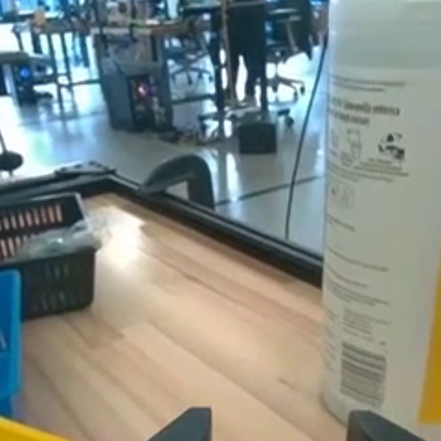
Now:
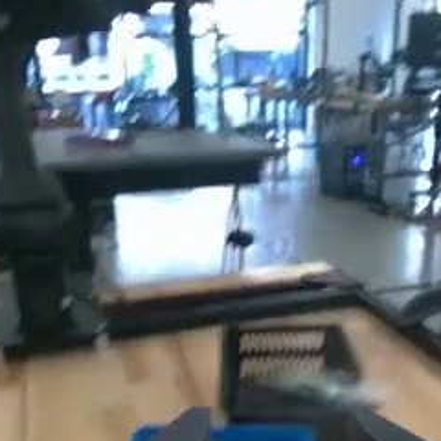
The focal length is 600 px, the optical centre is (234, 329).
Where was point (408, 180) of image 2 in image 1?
[196, 105]
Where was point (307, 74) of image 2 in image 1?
[78, 2]
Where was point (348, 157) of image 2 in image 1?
[132, 87]
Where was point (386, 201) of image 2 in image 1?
[177, 128]
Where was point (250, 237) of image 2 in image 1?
[19, 159]
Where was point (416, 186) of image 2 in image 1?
[204, 109]
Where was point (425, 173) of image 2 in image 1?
[211, 96]
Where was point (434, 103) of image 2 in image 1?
[208, 26]
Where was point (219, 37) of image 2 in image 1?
out of view
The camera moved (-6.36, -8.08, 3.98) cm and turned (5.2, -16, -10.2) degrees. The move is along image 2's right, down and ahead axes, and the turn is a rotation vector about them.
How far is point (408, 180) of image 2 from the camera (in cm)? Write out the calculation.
In image 1: (196, 105)
Lens distortion: small
With the camera's turn undone = (196, 105) rotated by (-5.2, 16, 10.2) degrees = (400, 171)
Disparity in y = 171 - 180 = -9 px, too small to triangulate
Depth by eye ~ 480.6 cm
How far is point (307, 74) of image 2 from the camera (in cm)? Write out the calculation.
In image 1: (78, 2)
Lens distortion: small
With the camera's turn undone = (78, 2) rotated by (-5.2, 16, 10.2) degrees = (303, 68)
Disparity in y = 68 - 74 = -6 px, too small to triangulate
Depth by eye ~ 489.2 cm
